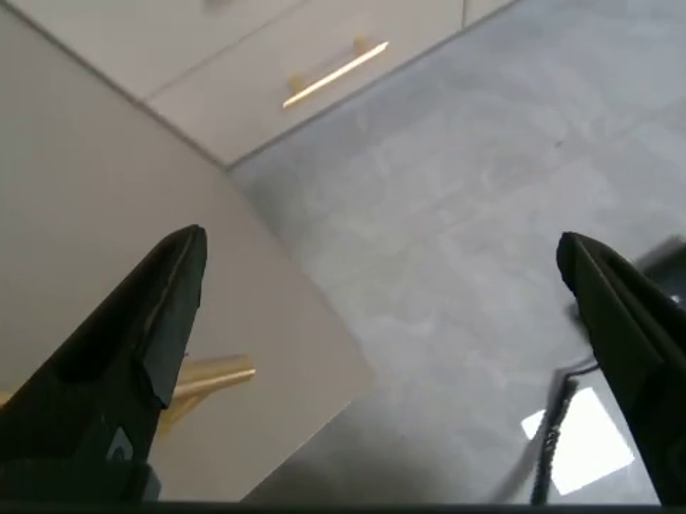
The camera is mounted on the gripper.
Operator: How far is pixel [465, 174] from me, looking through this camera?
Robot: 72 centimeters.
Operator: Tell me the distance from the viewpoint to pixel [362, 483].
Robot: 69 centimeters.
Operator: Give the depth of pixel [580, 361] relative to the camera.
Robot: 65 centimeters, roughly.
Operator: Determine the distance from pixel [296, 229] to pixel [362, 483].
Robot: It's about 40 centimeters.
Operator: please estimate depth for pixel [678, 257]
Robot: It's roughly 64 centimeters from the lens.
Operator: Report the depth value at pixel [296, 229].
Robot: Depth: 76 centimeters.
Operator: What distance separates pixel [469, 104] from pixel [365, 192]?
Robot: Around 21 centimeters, point to point.
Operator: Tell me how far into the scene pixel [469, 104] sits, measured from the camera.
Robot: Approximately 73 centimeters.
